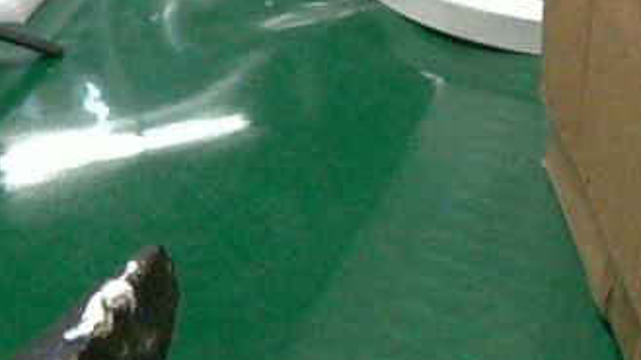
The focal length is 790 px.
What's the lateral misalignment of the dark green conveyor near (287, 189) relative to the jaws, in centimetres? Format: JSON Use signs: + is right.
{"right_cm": -10.2}
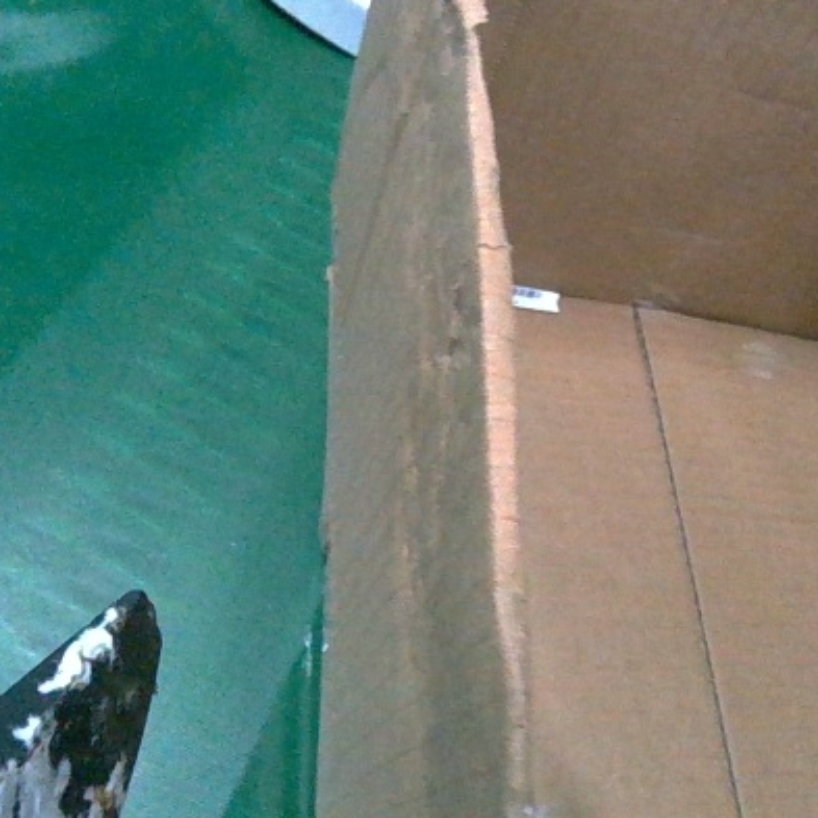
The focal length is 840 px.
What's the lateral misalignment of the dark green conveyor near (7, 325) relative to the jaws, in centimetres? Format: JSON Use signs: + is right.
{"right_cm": -18.4}
